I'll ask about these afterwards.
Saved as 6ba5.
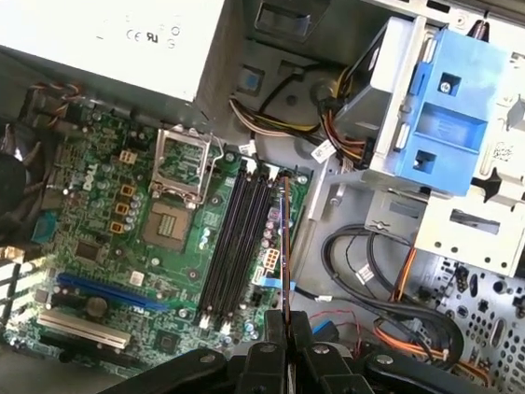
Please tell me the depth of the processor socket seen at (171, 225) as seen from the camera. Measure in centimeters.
35.1 cm
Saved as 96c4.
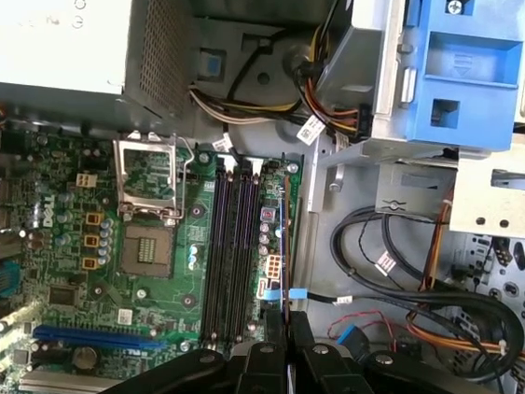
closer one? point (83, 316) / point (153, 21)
point (153, 21)
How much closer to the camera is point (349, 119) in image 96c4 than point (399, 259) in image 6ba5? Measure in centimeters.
8.5 cm
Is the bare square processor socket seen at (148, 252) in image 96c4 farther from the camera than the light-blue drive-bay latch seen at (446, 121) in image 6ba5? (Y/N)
Y
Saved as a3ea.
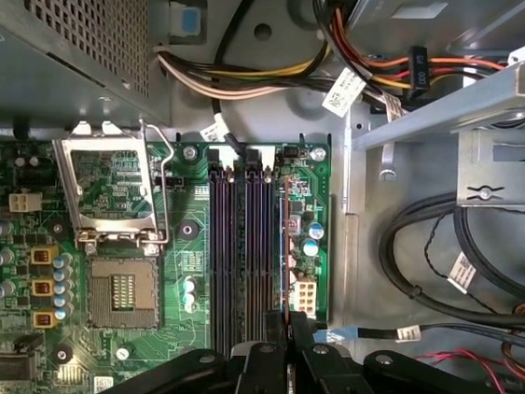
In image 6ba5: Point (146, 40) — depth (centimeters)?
20.8 cm
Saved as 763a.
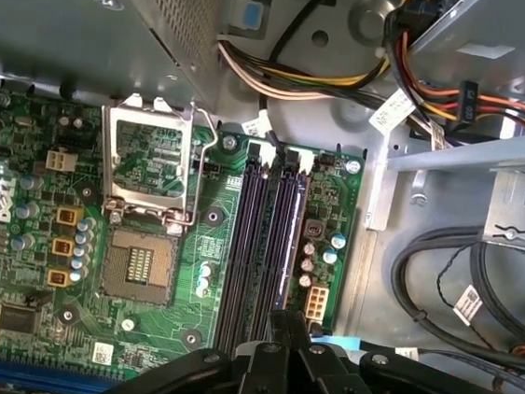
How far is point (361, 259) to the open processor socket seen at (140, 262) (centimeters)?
13.4 cm
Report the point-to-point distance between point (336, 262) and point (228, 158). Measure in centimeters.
8.8 cm
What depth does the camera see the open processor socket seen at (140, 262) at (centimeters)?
21.5 cm
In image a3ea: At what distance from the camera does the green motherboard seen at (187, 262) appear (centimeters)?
21.1 cm
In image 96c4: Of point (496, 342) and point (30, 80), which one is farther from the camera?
point (496, 342)
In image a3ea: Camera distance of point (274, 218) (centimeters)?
20.5 cm
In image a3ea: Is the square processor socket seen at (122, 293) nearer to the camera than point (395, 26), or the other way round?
point (395, 26)
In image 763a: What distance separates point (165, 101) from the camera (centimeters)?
18.5 cm
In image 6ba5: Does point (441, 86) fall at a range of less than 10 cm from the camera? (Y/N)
N
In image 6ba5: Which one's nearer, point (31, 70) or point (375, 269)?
point (31, 70)
